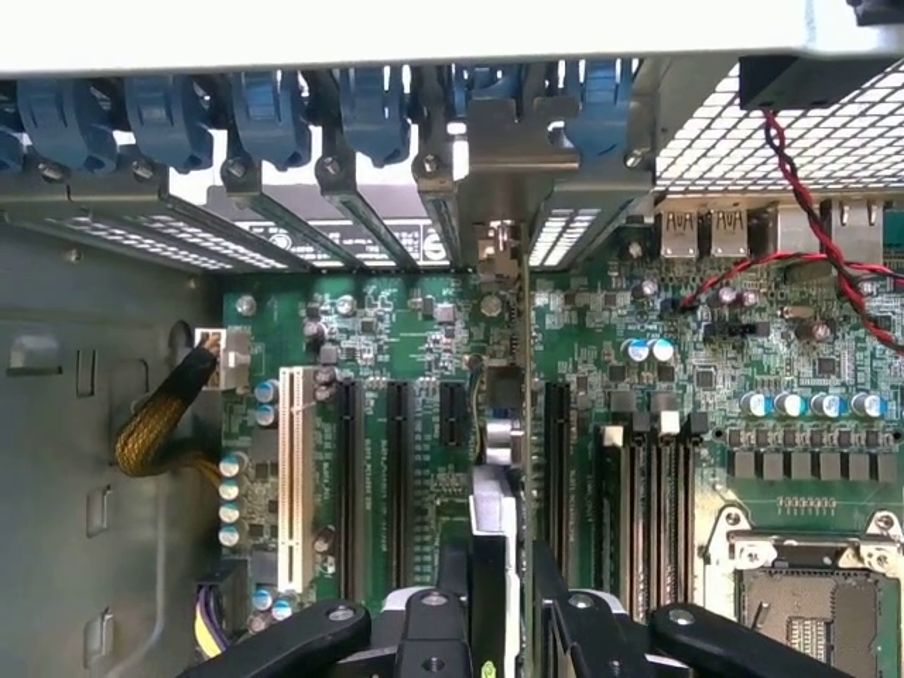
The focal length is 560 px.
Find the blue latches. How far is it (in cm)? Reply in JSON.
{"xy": [375, 113], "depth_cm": 10.1}
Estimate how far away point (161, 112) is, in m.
0.102
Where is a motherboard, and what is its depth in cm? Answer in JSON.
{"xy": [383, 326], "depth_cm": 22.5}
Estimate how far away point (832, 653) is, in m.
0.208
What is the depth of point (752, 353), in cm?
21.4
